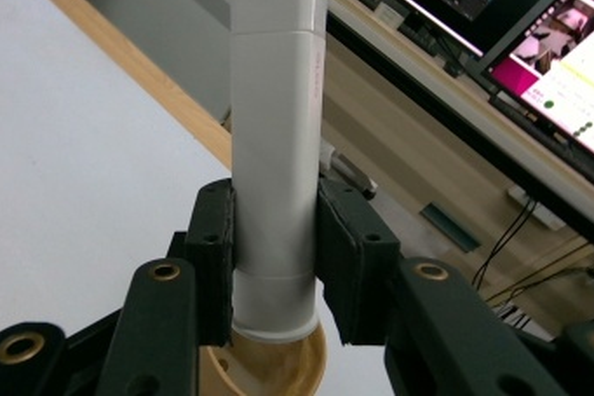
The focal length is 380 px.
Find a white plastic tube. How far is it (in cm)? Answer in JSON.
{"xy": [277, 4], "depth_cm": 7.3}
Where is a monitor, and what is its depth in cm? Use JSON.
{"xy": [553, 68], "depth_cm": 131.4}
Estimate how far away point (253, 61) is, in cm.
7.5
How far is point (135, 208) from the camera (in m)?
0.302
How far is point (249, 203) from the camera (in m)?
0.082
